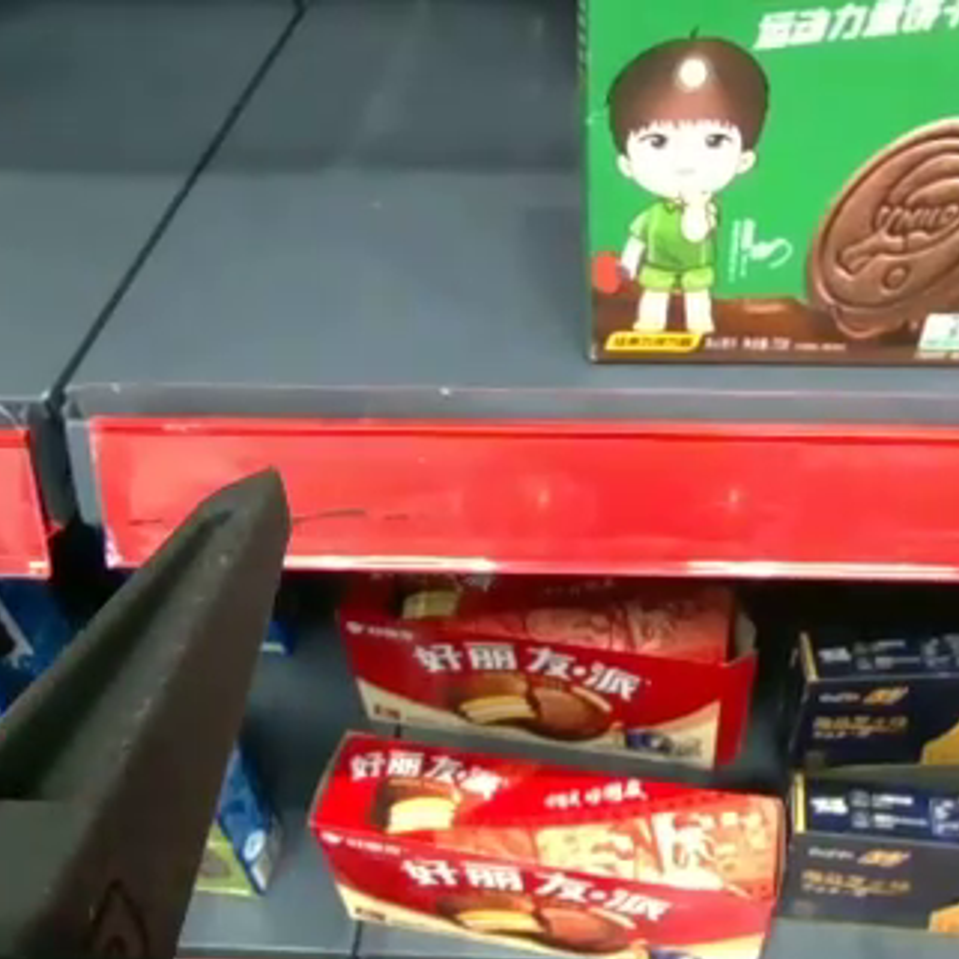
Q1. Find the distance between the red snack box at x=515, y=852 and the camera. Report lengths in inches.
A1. 18.8 in.

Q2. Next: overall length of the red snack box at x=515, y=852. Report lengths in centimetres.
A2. 23.2 cm.

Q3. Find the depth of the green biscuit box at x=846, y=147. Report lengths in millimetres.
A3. 207 mm.

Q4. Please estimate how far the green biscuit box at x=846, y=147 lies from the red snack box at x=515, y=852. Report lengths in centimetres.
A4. 37.3 cm.

